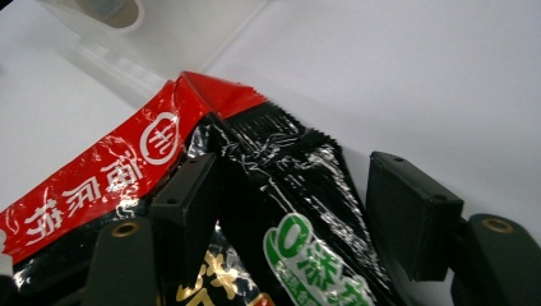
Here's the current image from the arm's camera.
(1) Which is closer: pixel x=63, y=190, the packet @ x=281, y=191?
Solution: the packet @ x=281, y=191
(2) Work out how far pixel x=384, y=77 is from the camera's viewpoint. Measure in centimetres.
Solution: 14.1 centimetres
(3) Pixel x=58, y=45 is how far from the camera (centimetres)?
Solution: 30.7 centimetres
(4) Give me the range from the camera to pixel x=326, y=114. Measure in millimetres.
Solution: 142 millimetres
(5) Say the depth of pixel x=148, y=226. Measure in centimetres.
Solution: 6.4 centimetres
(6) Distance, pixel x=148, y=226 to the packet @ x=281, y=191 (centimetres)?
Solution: 4.3 centimetres
